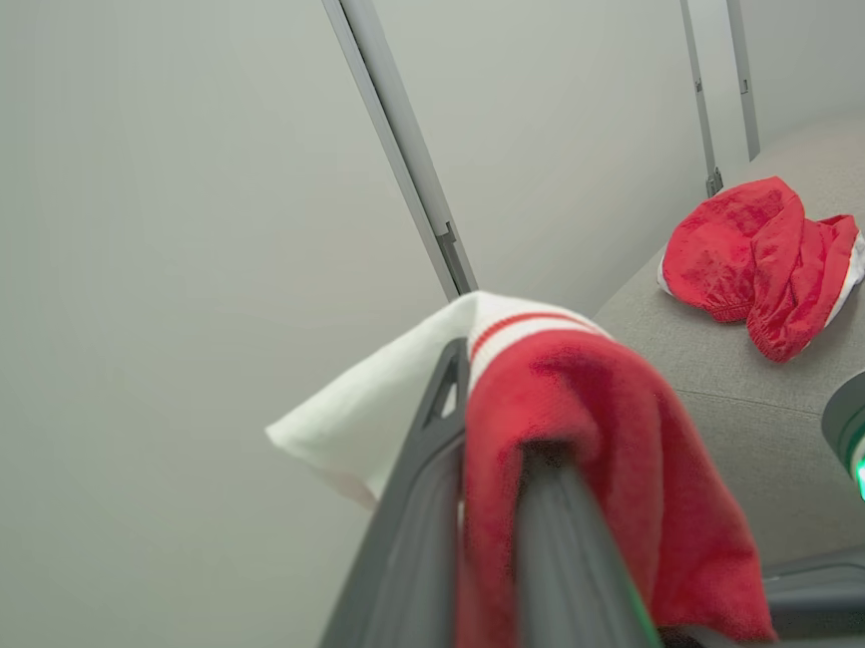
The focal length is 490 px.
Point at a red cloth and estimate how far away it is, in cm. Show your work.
Position in the image: (756, 261)
Edges: (721, 321), (799, 201)
Size in the image = √((799 - 721)² + (321 - 201)²) = 143 px
True size ≈ 13.7 cm
Depth = focal length × true size / size in the image = 490 × 13.7 / 143 = 46.9 cm
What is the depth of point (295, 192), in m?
0.59
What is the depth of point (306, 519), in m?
0.61
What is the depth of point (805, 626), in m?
0.10
